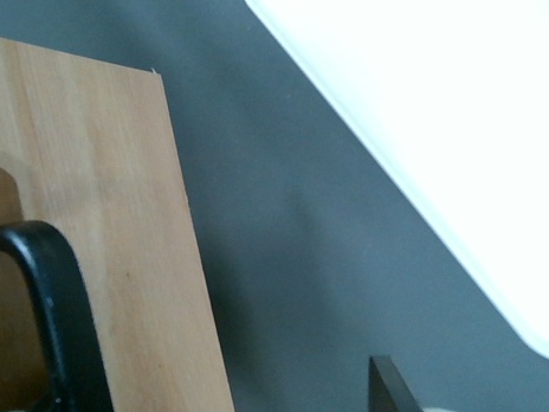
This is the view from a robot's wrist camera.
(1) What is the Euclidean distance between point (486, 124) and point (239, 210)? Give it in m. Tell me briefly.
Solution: The straight-line distance between point (486, 124) and point (239, 210) is 0.203 meters.
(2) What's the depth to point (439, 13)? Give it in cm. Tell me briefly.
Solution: The range from the camera to point (439, 13) is 31.0 centimeters.
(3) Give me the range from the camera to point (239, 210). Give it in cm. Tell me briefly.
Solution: Looking through the camera, point (239, 210) is about 39.9 centimeters away.
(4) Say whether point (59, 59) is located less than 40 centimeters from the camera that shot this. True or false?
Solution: true
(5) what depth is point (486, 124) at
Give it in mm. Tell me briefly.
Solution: From where the picture was taken, point (486, 124) is about 306 millimeters away.
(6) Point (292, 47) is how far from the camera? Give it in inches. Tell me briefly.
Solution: Point (292, 47) has a depth from the camera of 14.1 inches.
